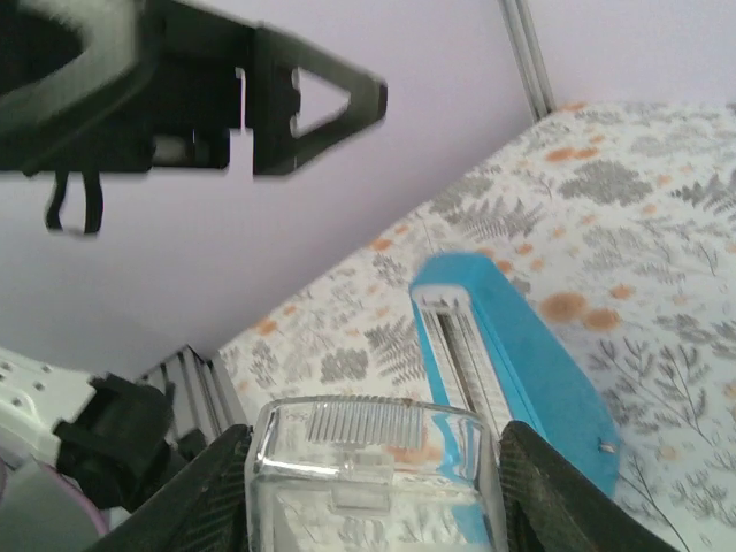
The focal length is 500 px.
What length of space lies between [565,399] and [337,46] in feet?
1.984

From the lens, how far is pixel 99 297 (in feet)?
2.213

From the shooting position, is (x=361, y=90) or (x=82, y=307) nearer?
(x=361, y=90)

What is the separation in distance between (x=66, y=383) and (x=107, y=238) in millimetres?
305

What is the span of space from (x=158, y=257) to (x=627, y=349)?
23.21 inches

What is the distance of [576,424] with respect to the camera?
0.288m

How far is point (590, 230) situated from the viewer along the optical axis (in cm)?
54.4

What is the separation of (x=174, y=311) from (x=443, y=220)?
0.414 metres

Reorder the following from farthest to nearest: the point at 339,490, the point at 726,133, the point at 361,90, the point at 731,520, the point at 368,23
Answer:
the point at 368,23 > the point at 726,133 > the point at 731,520 > the point at 361,90 > the point at 339,490

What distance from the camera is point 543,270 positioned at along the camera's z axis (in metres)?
0.527

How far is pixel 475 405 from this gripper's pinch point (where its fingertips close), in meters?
0.191

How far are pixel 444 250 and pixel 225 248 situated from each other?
1.047ft

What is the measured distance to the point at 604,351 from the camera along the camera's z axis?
41.1 centimetres

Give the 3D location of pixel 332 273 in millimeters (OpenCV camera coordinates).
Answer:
(-52, -4, 739)

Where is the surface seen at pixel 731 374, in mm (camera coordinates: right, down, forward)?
(260, 70, 346)

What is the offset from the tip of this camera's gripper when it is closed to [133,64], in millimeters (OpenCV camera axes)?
(-54, -81, 13)

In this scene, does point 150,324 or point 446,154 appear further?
point 446,154

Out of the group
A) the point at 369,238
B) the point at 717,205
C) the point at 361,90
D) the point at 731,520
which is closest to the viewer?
the point at 361,90

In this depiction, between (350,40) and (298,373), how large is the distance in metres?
0.475

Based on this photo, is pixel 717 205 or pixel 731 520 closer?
pixel 731 520

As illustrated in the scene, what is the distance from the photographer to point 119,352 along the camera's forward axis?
0.708 metres

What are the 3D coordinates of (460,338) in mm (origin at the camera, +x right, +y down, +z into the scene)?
(48, 32, 253)

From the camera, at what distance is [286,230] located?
75.8 centimetres

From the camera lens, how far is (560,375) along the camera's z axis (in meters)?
0.279

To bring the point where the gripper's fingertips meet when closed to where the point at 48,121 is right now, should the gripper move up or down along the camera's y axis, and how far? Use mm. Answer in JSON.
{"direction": "up", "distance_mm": 73}

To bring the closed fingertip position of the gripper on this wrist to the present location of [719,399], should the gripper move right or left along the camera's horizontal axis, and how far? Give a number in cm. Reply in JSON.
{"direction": "right", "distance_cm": 24.1}

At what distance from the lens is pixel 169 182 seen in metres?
0.668
